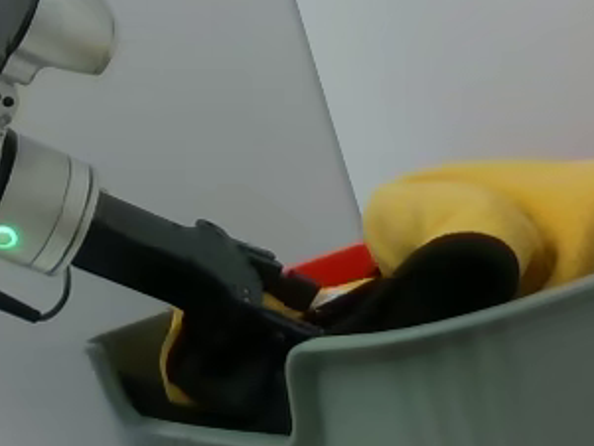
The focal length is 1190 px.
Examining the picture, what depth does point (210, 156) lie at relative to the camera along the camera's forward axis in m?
0.820

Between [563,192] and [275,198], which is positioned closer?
[563,192]

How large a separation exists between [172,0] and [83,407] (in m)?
0.281

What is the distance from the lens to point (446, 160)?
0.752 m

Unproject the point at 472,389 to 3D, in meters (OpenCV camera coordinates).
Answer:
(0.052, 0.050, 0.359)

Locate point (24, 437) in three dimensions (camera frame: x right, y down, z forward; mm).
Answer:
(-172, 136, 741)

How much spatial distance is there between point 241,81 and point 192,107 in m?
0.043

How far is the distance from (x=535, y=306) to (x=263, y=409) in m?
0.162

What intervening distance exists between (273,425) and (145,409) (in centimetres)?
12.2

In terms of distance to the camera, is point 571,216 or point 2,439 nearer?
point 571,216

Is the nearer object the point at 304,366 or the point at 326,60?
the point at 304,366

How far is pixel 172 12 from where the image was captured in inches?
32.14

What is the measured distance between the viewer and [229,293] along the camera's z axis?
1.665 ft

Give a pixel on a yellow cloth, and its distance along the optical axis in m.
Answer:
(525, 198), 0.459 m

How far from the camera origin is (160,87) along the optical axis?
0.808 metres

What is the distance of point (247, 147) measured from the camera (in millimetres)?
834

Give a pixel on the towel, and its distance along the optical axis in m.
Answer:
(446,269), 0.416 m

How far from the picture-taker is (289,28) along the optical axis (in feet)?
2.810

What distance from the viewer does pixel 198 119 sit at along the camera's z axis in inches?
32.25
